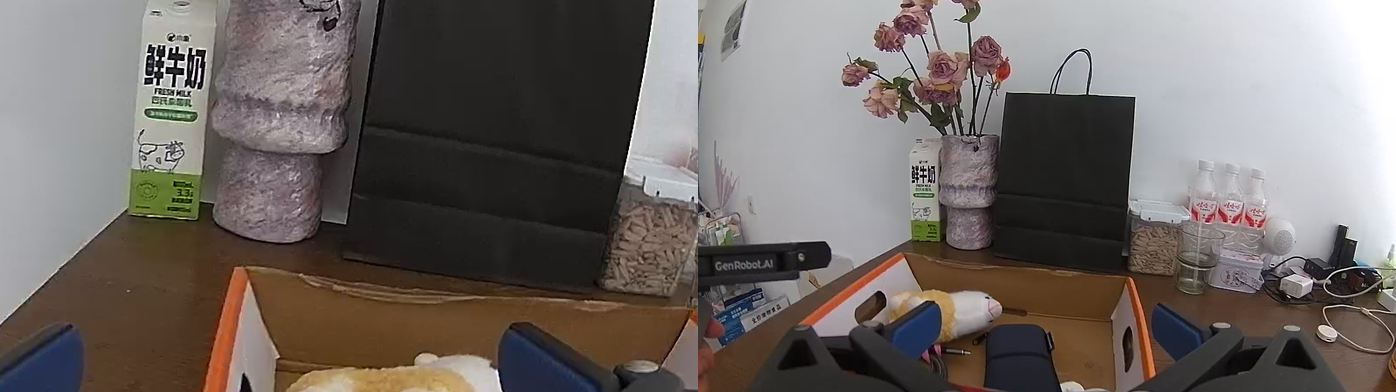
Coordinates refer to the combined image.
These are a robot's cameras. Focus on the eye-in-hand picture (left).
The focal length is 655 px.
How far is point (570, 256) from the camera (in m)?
0.583
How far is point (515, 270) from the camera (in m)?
0.593
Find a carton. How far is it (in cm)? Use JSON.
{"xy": [171, 108], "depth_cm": 61.9}
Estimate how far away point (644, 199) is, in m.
0.565
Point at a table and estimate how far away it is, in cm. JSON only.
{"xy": [132, 318], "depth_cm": 45.2}
